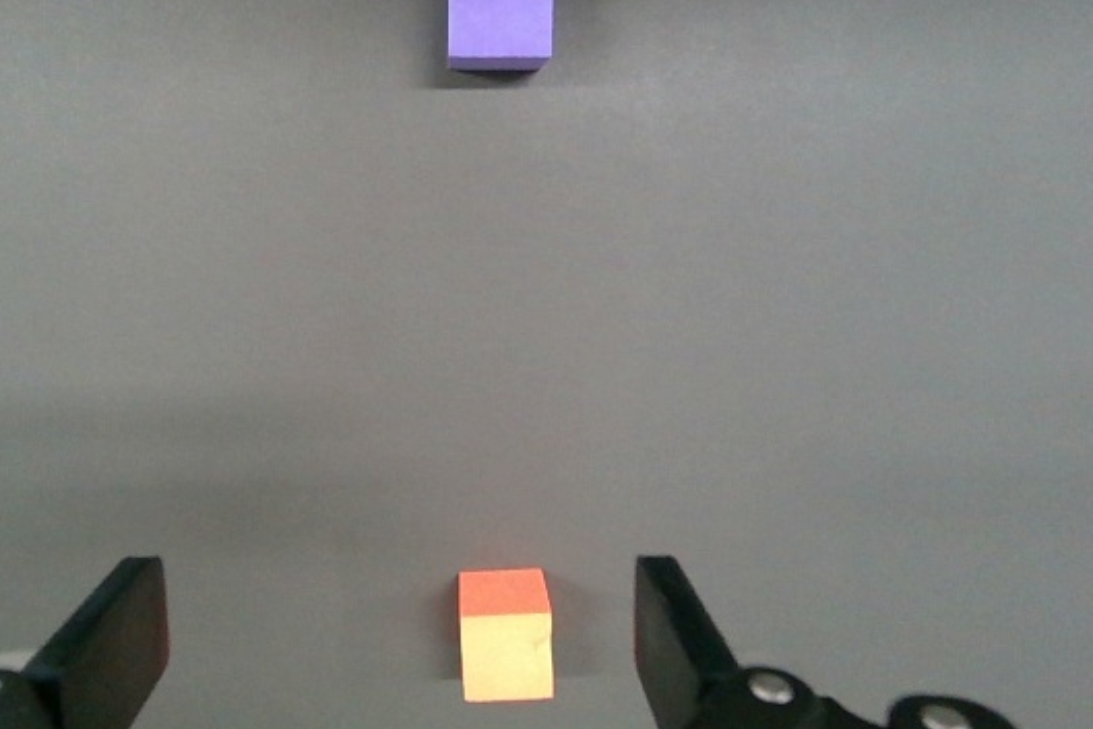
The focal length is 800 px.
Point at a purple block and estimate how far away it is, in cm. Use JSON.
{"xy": [501, 7], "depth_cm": 47.0}
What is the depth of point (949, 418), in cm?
55.9
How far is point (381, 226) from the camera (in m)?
0.544
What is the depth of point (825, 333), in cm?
55.1
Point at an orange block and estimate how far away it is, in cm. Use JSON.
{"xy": [505, 632], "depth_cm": 52.8}
